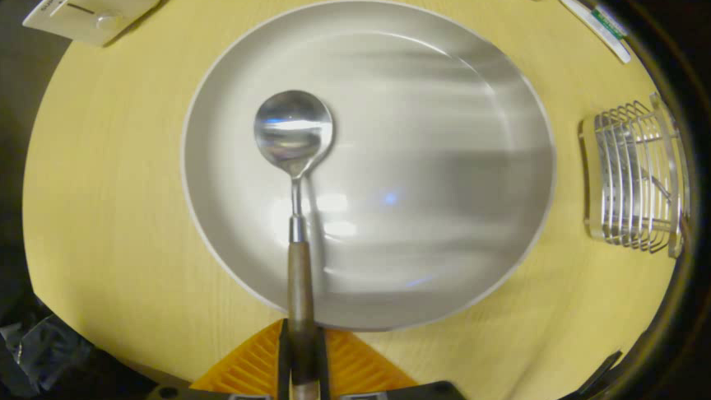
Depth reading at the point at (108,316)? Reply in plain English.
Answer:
It's about 0.154 m away.
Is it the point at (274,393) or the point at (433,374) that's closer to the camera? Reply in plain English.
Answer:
The point at (274,393) is nearer the lens.
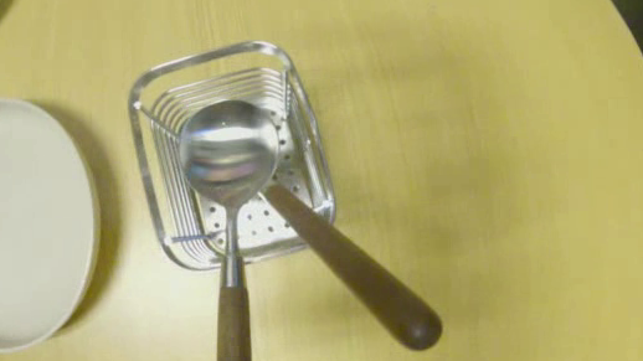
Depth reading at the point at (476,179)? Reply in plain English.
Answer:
It's about 0.288 m away.
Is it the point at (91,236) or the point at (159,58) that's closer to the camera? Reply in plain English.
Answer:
The point at (91,236) is nearer the lens.
